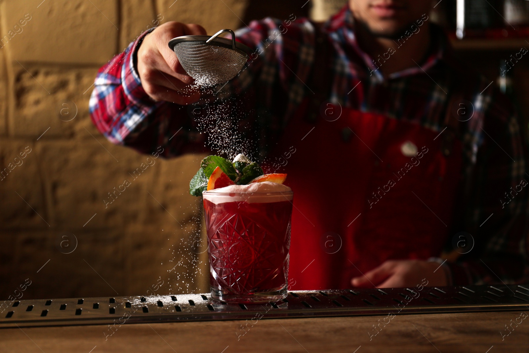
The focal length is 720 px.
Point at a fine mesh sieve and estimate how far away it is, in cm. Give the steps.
Location: (210, 57)
Edge pixels: (169, 45), (245, 61)
Span in pixels = sqrt((245 - 169)^2 + (61 - 45)^2) = 78 px
Real span ≈ 7.9 cm
Depth = focal length * real span / span in pixels = 720 * 7.9 / 78 = 72.9 cm
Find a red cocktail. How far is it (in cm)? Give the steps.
Location: (248, 244)
Edge pixels: (245, 185), (250, 301)
Span in pixels = sqrt((250 - 245)^2 + (301 - 185)^2) = 116 px
Real span ≈ 11.5 cm
Depth = focal length * real span / span in pixels = 720 * 11.5 / 116 = 71.4 cm
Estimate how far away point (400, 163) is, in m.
1.008
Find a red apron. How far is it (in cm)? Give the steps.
Location: (363, 194)
Edge pixels: (292, 234), (459, 143)
Span in pixels = sqrt((459 - 292)^2 + (234 - 143)^2) = 190 px
Real span ≈ 26.5 cm
Depth = focal length * real span / span in pixels = 720 * 26.5 / 190 = 100.4 cm
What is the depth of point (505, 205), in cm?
105.6
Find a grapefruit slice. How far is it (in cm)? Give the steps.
Location: (271, 178)
Edge pixels: (250, 182), (286, 177)
Span in pixels = sqrt((286 - 250)^2 + (182 - 177)^2) = 36 px
Real span ≈ 3.7 cm
Depth = focal length * real span / span in pixels = 720 * 3.7 / 36 = 74.0 cm
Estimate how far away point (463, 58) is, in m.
1.051
